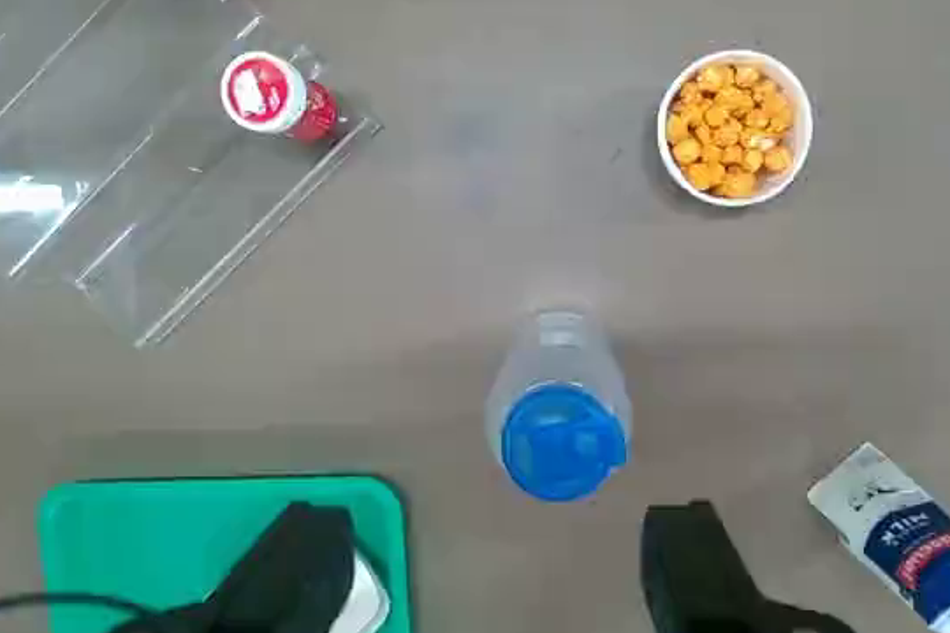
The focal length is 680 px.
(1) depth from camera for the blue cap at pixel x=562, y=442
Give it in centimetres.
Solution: 36.1
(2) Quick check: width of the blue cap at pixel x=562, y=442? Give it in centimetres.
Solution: 6.2
